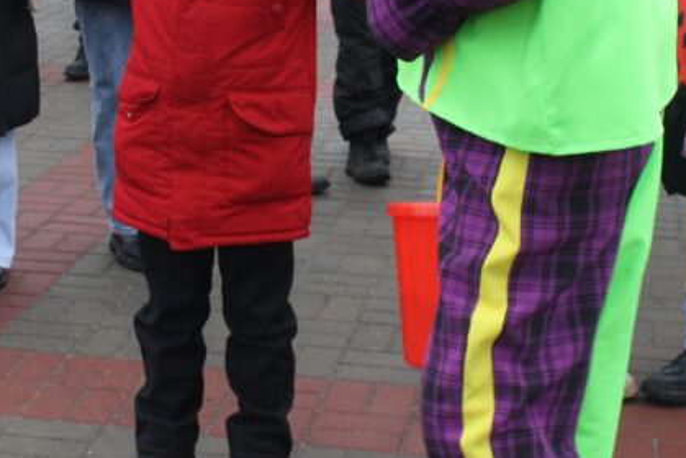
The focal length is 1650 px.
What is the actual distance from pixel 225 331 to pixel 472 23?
2659 millimetres

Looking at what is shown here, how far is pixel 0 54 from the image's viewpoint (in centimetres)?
525

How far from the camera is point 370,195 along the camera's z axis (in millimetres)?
7071

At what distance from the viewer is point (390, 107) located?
7.28 meters

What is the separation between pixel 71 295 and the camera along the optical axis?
5.67 meters

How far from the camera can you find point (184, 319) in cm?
393

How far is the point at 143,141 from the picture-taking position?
3.76 metres

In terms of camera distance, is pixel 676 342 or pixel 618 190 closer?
pixel 618 190

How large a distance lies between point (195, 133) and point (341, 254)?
2586mm

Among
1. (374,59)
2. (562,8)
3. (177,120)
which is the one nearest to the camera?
(562,8)

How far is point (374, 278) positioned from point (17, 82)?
1.50 metres

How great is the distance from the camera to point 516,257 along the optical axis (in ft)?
9.24

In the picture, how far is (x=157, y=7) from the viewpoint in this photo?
3.69 metres

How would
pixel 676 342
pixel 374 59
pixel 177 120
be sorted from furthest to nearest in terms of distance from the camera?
1. pixel 374 59
2. pixel 676 342
3. pixel 177 120

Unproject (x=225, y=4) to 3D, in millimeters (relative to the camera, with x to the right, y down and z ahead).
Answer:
(-260, -497, 3624)

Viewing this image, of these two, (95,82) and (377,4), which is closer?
(377,4)

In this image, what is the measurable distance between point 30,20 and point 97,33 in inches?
11.5

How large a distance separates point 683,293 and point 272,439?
7.96 feet

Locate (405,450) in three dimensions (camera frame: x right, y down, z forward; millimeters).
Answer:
(164, 592, 4512)

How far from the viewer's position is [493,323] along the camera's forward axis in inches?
112

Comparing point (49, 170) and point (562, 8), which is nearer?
point (562, 8)

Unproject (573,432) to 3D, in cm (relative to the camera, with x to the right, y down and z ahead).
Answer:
(40, 36, 299)

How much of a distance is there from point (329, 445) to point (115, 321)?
1.17 meters
